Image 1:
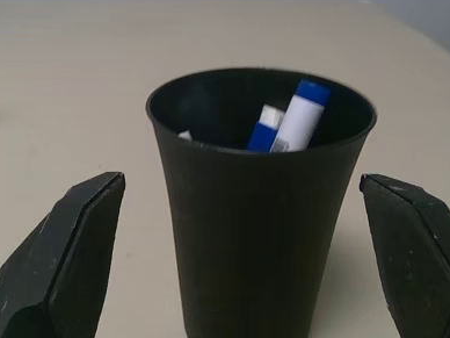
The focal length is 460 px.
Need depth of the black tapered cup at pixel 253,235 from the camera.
16.2 cm, roughly.
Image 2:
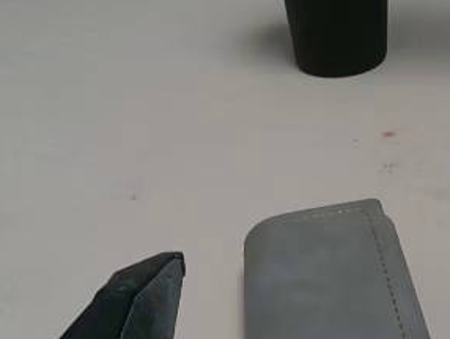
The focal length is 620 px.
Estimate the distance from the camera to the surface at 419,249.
Estimated at 24.2 cm.
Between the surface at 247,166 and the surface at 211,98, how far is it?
It comes to 8.7 cm.
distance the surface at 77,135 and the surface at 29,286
About 13.2 cm apart.
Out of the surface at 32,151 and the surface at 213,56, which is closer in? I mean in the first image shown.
The surface at 32,151 is nearer the lens.
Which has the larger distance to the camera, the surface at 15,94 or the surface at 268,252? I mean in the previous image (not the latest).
The surface at 15,94.
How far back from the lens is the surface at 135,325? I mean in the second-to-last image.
Close to 22.4 cm.
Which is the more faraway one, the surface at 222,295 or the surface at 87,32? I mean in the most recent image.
The surface at 87,32, by depth.
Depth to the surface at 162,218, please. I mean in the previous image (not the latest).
Somewhere near 30.2 cm.
